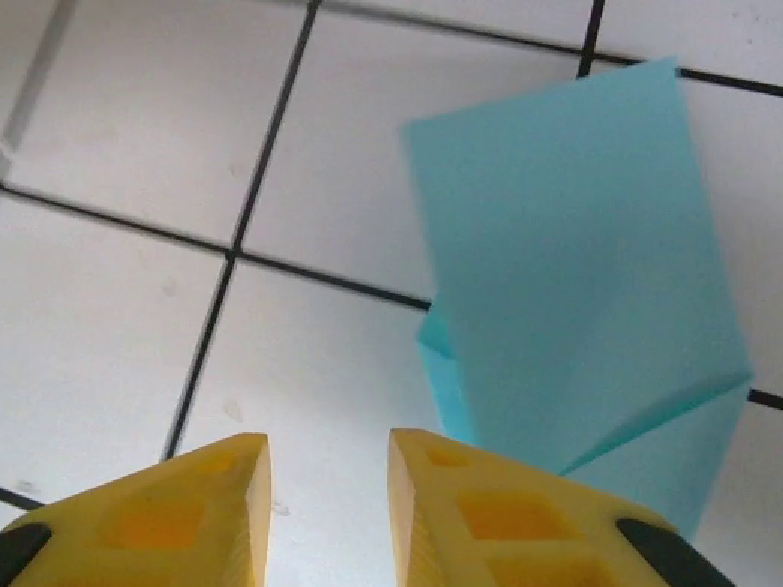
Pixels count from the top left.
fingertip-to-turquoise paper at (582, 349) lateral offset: Right by 8.2 cm.
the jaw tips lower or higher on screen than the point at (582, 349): Lower.
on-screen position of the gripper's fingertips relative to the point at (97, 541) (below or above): Above.
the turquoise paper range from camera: 18.5 cm.
